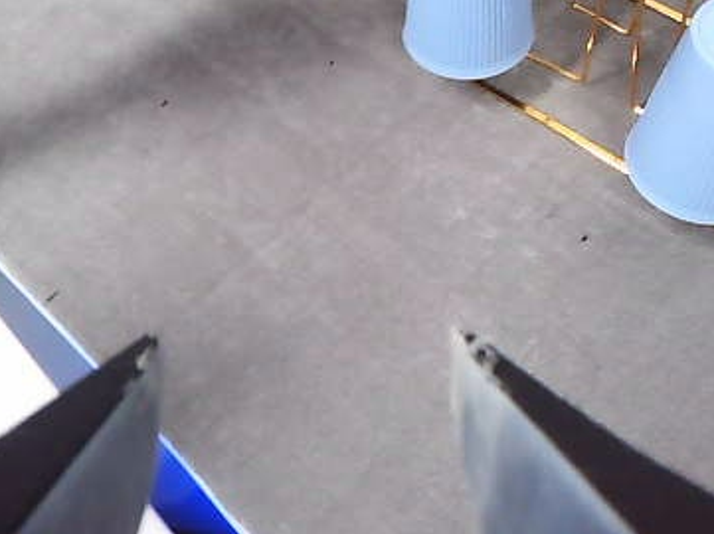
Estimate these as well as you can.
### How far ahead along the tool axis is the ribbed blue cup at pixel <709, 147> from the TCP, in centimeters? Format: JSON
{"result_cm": 31.4}

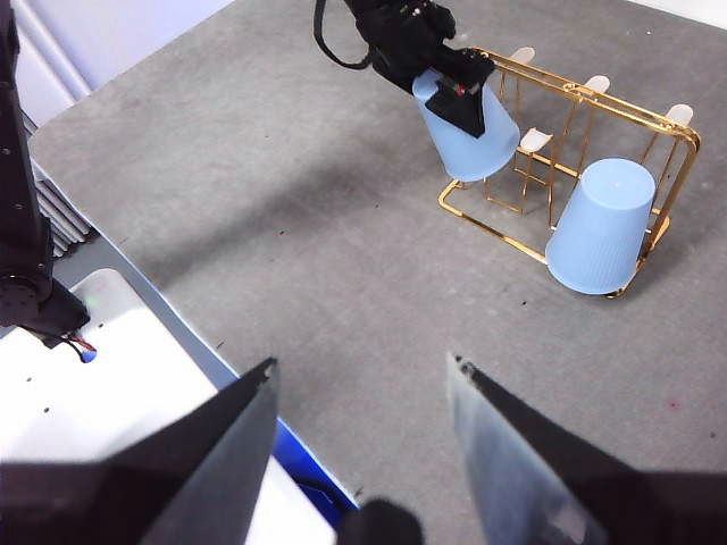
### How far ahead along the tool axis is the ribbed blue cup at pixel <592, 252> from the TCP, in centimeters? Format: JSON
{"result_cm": 31.7}

